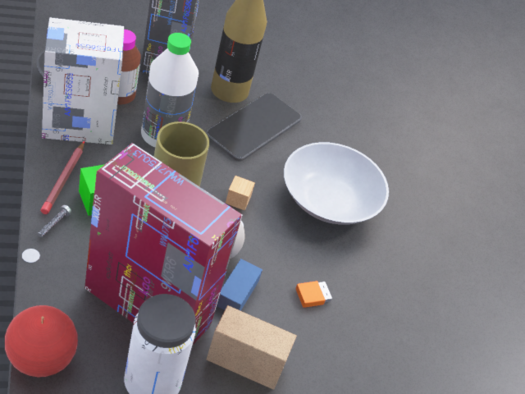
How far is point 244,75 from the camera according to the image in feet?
4.468

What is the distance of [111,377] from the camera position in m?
1.043

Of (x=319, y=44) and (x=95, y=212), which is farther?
(x=319, y=44)

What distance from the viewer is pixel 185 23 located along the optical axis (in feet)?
4.351

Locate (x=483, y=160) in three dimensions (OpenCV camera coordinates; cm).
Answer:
(34.7, -5.7, 142.9)

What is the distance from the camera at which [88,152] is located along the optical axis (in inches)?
49.99

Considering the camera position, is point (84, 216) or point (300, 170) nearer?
point (84, 216)

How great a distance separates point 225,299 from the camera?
1.122 meters

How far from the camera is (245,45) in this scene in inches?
51.90

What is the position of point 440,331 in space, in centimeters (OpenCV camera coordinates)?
(23.1, 17.5, 118.5)

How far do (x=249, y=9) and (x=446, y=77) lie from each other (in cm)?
43.2

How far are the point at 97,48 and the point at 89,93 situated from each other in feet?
0.220

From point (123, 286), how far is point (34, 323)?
11.9 cm

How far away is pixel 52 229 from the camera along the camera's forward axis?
1168mm

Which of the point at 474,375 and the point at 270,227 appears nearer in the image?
the point at 474,375

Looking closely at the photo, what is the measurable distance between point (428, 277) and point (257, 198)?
25.9cm

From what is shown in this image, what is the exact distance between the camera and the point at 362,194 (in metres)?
1.311
